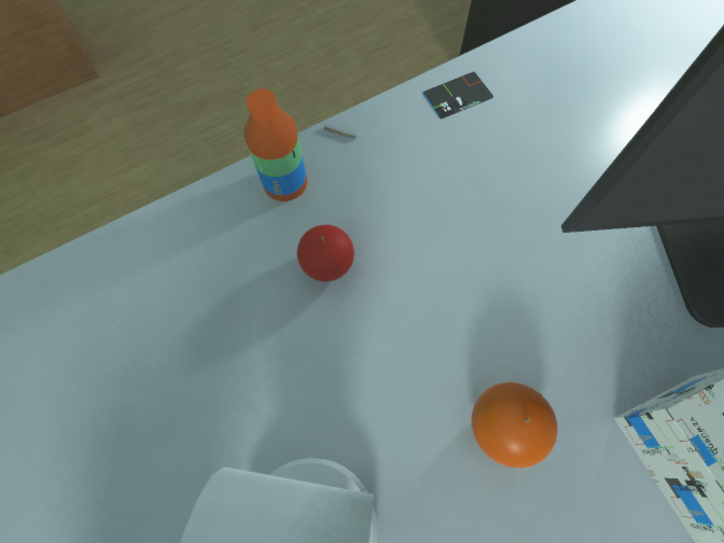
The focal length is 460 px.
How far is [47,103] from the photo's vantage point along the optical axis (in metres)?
1.819

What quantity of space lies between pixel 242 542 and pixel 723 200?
1.532 feet

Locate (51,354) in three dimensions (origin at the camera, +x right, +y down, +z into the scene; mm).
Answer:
(-351, 94, 514)

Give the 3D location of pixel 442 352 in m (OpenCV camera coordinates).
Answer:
(0.088, 0.090, 0.510)

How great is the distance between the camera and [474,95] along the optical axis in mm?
649

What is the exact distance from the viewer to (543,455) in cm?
41.6

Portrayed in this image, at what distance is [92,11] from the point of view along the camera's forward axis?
2.020m

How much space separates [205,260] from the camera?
557 mm

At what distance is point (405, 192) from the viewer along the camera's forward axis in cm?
59.0

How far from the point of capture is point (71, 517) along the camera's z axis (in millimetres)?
451

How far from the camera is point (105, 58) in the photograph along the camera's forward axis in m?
1.909

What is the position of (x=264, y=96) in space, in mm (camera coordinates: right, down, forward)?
(-99, -177, 465)

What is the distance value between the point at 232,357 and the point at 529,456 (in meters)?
0.317

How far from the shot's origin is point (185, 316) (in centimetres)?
53.0
